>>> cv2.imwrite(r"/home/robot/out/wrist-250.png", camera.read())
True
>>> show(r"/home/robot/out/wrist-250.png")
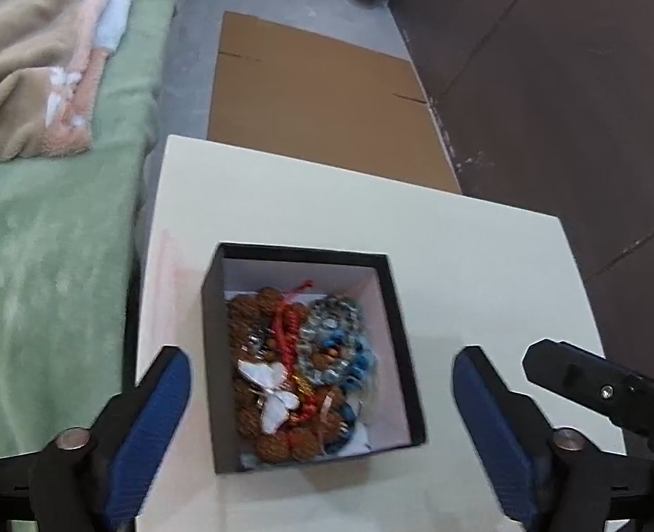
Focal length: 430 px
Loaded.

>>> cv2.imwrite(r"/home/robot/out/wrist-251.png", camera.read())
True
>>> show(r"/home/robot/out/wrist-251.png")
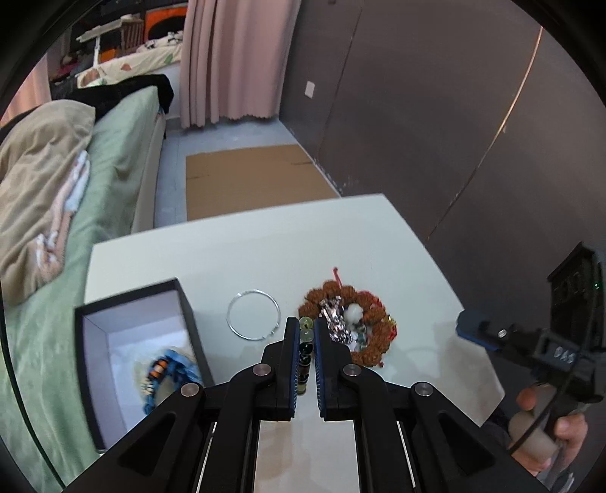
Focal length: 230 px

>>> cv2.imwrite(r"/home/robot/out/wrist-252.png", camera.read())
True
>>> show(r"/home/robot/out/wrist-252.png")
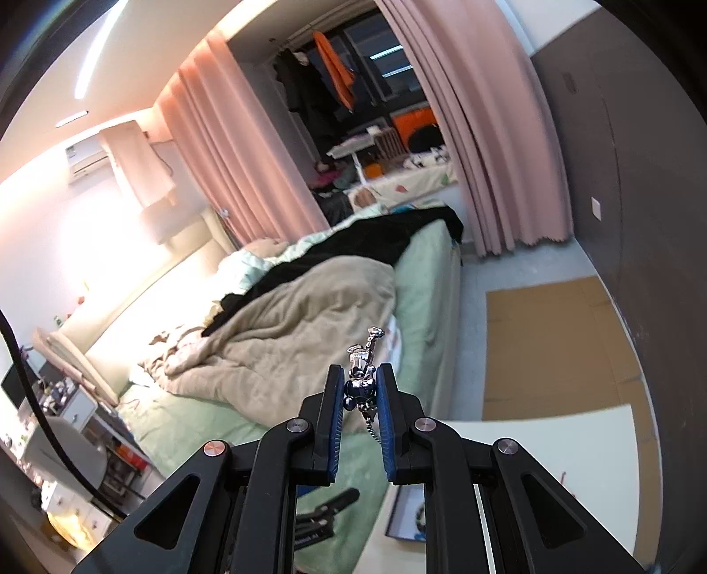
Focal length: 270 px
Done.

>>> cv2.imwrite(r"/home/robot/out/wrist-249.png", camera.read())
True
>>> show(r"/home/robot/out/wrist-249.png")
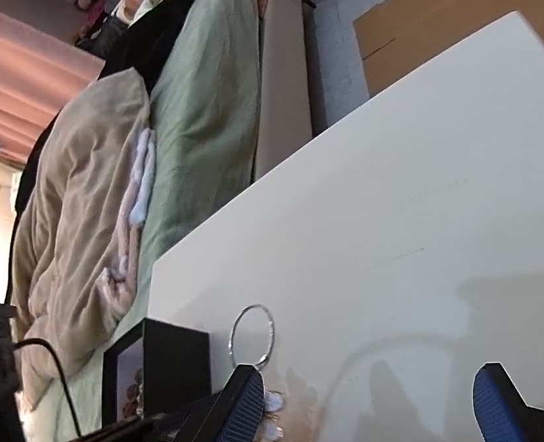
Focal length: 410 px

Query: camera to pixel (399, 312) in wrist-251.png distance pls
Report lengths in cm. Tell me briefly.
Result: Maybe 24.2 cm.
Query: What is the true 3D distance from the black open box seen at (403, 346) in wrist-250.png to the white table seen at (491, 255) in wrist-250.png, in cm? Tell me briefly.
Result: Just about 19.6 cm.
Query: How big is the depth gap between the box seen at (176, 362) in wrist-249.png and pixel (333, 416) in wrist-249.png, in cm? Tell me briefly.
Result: About 9.3 cm.
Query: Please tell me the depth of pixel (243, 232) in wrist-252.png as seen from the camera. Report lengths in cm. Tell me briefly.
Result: 223.9 cm or so.
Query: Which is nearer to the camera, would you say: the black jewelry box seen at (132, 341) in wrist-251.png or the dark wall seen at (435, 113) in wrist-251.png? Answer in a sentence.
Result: The black jewelry box is nearer.
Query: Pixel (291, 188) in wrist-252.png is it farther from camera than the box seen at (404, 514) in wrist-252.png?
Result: yes
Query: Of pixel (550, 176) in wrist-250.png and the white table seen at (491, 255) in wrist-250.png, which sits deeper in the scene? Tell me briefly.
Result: Pixel (550, 176) in wrist-250.png, I'd say.
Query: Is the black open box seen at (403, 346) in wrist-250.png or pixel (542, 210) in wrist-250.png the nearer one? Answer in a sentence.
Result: I'd say the black open box seen at (403, 346) in wrist-250.png.
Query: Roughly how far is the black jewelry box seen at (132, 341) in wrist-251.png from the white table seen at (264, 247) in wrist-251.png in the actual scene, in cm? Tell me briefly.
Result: About 17.7 cm apart.
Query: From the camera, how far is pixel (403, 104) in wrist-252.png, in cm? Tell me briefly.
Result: Estimated at 199.1 cm.
